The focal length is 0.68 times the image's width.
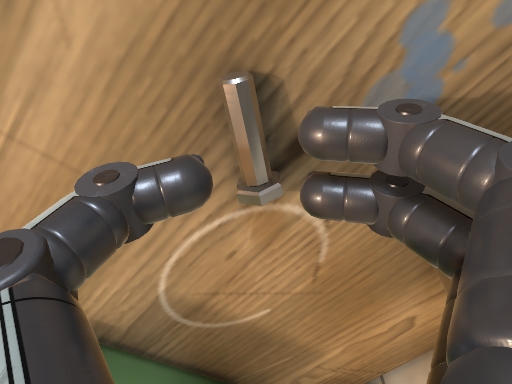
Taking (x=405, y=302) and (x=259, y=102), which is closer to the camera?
(x=259, y=102)

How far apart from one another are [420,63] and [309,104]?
4.4 cm

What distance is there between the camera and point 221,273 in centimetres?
20.5

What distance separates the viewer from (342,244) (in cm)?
19.6

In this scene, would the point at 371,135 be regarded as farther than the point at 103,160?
No

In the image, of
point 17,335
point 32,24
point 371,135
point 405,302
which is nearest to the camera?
point 17,335

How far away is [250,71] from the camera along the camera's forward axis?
0.13 m

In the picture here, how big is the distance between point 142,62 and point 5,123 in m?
0.06

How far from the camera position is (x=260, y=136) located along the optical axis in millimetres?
138

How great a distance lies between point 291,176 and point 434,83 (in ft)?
0.23

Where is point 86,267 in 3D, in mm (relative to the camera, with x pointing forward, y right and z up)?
(90, -43, -19)

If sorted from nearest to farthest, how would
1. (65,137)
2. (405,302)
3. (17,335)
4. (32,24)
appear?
(17,335)
(32,24)
(65,137)
(405,302)

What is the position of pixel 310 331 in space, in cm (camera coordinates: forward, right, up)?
(24.8, 3.8, -9.8)

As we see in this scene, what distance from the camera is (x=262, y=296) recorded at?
0.22 metres

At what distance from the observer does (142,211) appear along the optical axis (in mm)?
102

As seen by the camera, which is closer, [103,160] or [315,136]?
[315,136]

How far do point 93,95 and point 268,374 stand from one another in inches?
9.70

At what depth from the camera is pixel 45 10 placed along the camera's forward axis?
0.12 metres

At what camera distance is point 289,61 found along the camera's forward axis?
13.3 cm

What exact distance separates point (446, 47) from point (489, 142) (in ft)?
0.24

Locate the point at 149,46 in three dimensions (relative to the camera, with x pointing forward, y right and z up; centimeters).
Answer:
(12.7, -3.8, 5.2)

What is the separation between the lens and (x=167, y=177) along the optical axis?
0.10 metres

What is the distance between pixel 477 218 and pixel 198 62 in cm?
10.5
